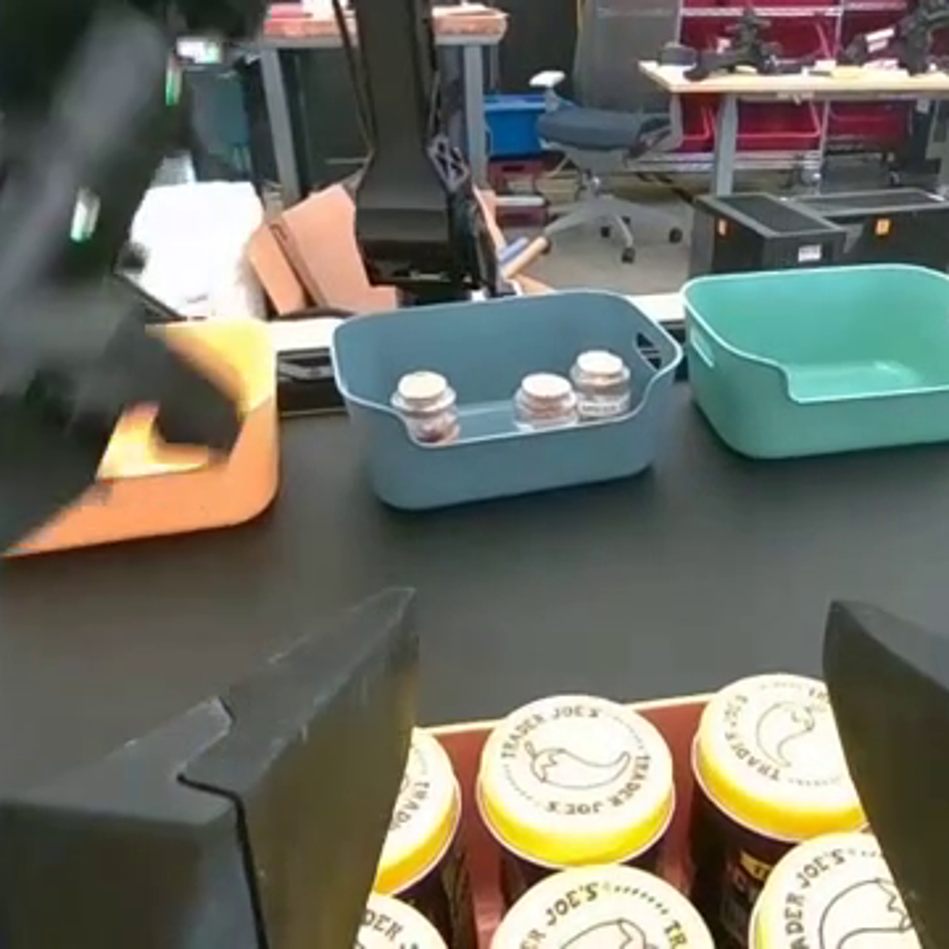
Query: Someone behind the camera has a finger on the tiny jar seen at (578,773). Should I tell them to slide it right or left to reach the small spice jar seen at (420,873)?
Result: left
Query: Once the image is turned upside down by a half-turn rotation, is the tan-lidded jar seen at (602,908) on the right or left of the small spice jar seen at (420,873)?
Result: left
